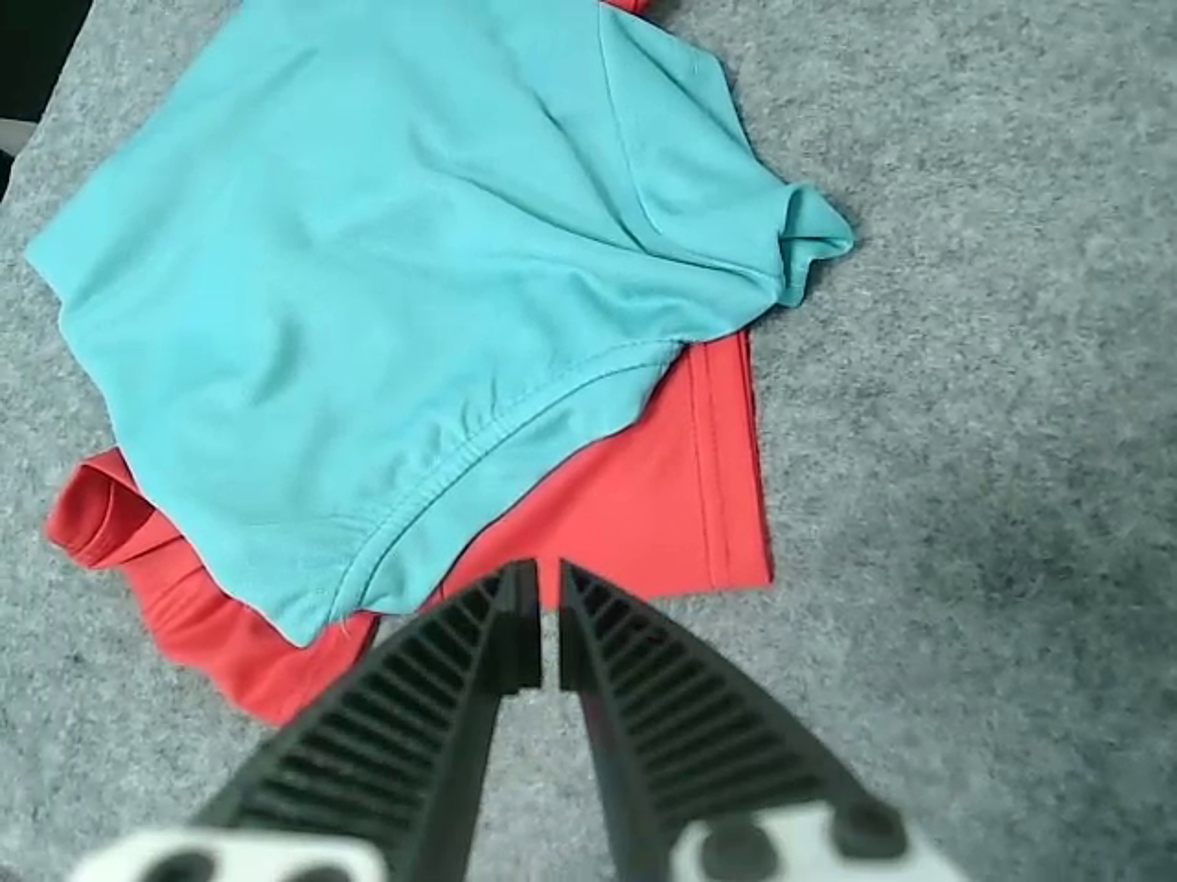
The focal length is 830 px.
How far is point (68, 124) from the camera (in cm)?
40.3
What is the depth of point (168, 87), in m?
0.388
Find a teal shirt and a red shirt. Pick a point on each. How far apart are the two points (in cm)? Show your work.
Teal shirt: pixel (403, 315), depth: about 29.0 cm
Red shirt: pixel (635, 508), depth: about 26.3 cm
Offset across the image: about 10.3 cm
Depth offset = 29.0 - 26.3 = 2.7 cm
Distance = sqrt(offset across the image^2 + depth offset^2) = sqrt(10.3^2 + 2.7^2) = 10.6 cm
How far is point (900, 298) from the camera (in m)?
0.258
